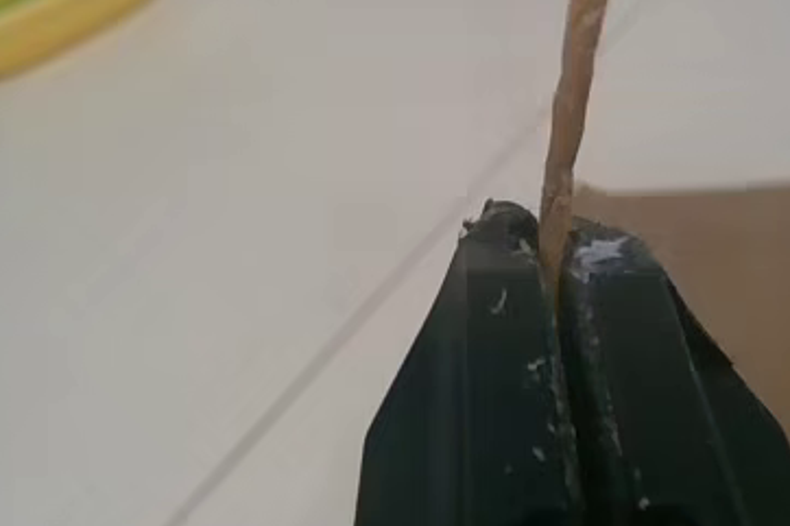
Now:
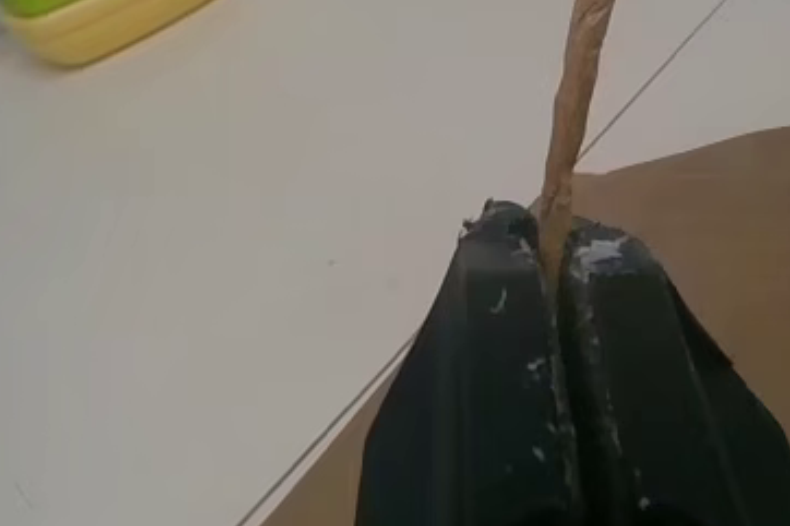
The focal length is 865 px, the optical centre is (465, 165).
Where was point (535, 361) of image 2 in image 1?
on the gripper
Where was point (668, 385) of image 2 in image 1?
on the gripper
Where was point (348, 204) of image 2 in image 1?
[270, 215]
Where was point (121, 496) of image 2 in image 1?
[52, 503]
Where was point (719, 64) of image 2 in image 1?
[622, 79]
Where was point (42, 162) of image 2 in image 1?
out of view
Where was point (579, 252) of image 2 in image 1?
on the gripper
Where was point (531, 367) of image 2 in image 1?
on the gripper
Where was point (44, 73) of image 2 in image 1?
out of view
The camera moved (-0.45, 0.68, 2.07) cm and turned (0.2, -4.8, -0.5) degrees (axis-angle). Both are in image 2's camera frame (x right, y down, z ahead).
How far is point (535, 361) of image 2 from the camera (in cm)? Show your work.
Match in image 1: it moves with the camera, so can't triangulate
Estimated depth ≈ 6.6 cm
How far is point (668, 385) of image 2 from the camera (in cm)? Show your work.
Match in image 1: it moves with the camera, so can't triangulate
Estimated depth ≈ 6.4 cm
